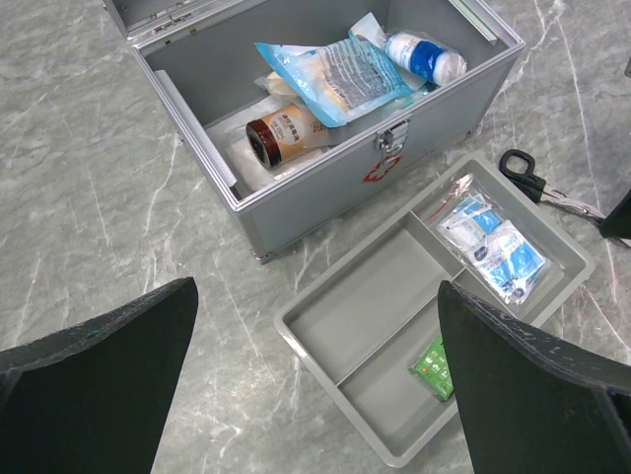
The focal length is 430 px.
Let me know the depth of the spot at pixel (630, 384).
=> 60 mm.
How distant is the spot at pixel (269, 247) from the spot at pixel (235, 422)?
=> 142 mm.
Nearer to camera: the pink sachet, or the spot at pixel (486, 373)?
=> I'd need a view that shows the pink sachet, and this one doesn't.
Is a small green sachet in the frame? Yes or no?
=> Yes.
